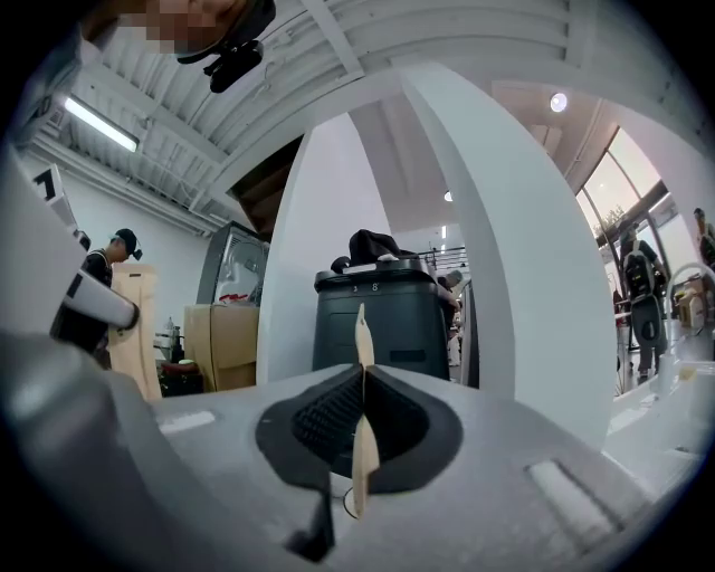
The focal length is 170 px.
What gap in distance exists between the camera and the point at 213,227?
7.110ft

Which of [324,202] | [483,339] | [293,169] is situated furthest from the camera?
[324,202]

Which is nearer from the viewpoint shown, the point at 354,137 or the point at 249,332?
the point at 249,332

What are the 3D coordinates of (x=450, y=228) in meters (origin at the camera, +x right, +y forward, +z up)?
(3.379, 5.855, 2.007)

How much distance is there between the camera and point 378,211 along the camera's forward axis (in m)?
2.619

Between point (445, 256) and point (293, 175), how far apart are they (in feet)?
19.560

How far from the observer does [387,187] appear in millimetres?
5272

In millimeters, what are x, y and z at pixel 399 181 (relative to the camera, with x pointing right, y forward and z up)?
(1229, 5039, 3291)

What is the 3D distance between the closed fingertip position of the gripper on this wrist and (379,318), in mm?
491

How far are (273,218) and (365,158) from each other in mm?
1723

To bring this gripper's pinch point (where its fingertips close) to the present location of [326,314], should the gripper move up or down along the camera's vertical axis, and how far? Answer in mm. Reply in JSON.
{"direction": "down", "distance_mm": 85}

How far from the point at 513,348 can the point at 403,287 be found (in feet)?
1.408

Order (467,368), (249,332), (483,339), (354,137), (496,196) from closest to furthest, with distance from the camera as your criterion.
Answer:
(496,196) → (483,339) → (249,332) → (467,368) → (354,137)

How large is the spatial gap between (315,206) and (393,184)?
5.134 metres

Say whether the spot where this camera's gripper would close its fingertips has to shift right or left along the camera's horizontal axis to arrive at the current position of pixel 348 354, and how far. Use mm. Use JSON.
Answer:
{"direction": "left", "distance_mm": 45}

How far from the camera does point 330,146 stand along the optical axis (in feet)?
4.293

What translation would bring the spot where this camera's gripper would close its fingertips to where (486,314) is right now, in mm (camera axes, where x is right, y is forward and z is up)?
(271, 200, -18)

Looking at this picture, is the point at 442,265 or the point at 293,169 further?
the point at 442,265

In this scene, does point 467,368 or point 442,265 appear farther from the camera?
point 442,265

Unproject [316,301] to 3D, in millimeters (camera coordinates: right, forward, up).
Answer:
(-271, 979, -120)

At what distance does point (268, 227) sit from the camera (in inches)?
83.45

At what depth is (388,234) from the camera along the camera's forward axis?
3106 mm

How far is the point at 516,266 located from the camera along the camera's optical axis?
0.634ft

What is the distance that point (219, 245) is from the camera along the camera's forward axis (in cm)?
127.6

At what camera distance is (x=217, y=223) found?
211.2 centimetres

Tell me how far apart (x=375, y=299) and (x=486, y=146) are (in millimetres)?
547

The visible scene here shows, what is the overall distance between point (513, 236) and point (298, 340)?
2.936 feet
